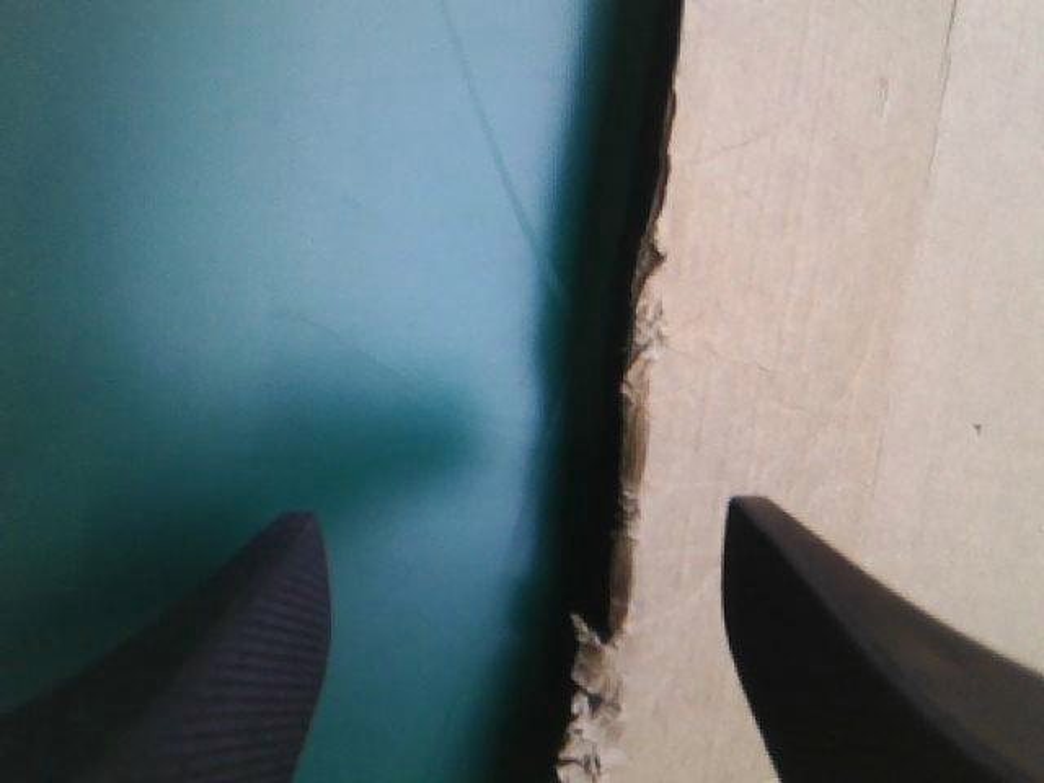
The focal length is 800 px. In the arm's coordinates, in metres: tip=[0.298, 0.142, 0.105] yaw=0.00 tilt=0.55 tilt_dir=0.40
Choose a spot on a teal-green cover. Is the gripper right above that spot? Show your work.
Teal-green cover: pixel (243, 243)
Spot straight below the gripper: (434, 499)
Offset right in the image: about -0.030 m
Offset up in the image: about 0.048 m
Image right, in the arm's axes = (cos(yaw), sin(yaw)) = (cos(0.00), sin(0.00)) = (1.000, 0.000)
Image up, in the arm's axes = (-sin(yaw), cos(yaw)) = (0.000, 1.000)
Move = offset right * image right + offset up * image up = -0.030 * (1.000, 0.000) + 0.048 * (0.000, 1.000) = (-0.030, 0.048) m
Target = tip + move = (0.298, 0.142) + (-0.030, 0.048) = (0.268, 0.190) m
Distance to move = sqrt((-0.030)^2 + 0.048^2) = 0.057 m
Lined up (within 0.02 m)? 0.057 >= 0.02, so no
